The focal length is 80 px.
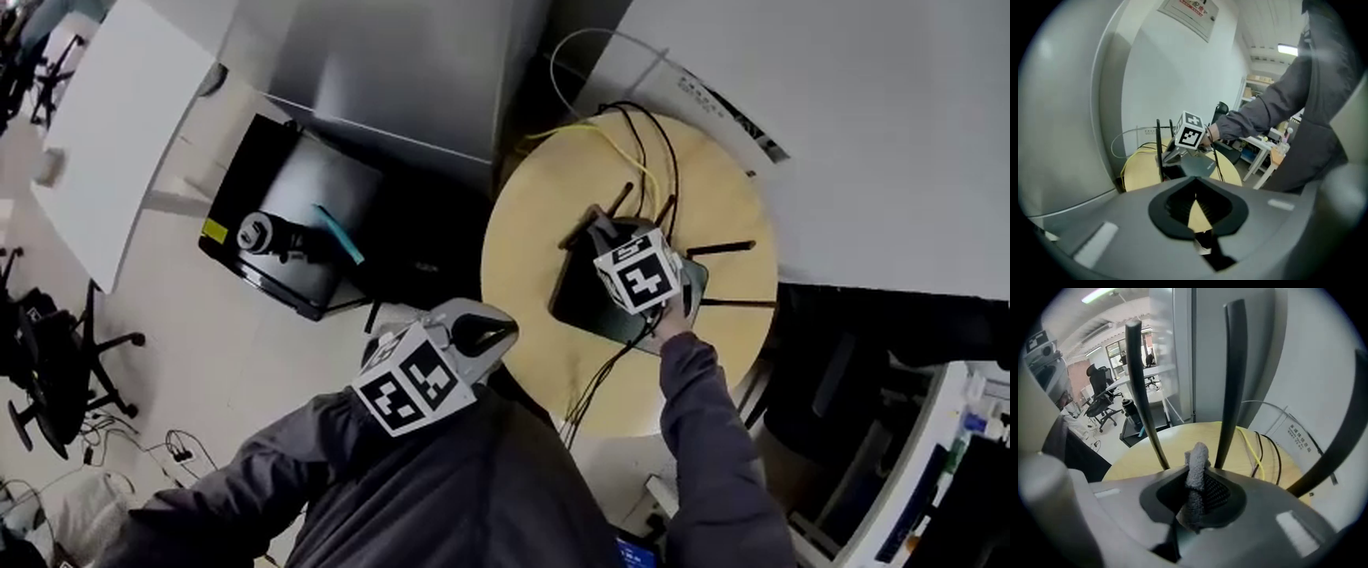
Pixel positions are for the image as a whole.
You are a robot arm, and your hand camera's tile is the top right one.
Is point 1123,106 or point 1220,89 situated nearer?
point 1123,106

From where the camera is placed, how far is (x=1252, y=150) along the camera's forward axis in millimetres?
1860

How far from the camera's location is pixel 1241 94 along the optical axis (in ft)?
4.836

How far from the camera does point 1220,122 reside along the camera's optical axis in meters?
0.253

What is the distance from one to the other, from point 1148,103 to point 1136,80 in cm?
15.5

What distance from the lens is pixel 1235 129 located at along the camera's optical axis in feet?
0.782

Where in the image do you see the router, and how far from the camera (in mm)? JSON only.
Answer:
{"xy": [1197, 164], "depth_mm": 373}

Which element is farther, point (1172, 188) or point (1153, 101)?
point (1153, 101)

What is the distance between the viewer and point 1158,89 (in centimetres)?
45.5

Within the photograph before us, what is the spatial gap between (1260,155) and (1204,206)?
1416mm

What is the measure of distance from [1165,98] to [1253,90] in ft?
5.951

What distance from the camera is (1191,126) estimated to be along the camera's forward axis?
0.201m

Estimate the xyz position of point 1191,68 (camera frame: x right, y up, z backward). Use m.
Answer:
(-0.018, 0.542, -0.511)

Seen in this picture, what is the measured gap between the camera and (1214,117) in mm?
1146

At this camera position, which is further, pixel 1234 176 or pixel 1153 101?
pixel 1153 101

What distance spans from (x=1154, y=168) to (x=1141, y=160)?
0.077 m

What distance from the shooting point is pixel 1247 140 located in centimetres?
118.7

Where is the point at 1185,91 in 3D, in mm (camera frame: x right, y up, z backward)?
(-68, 373, -580)
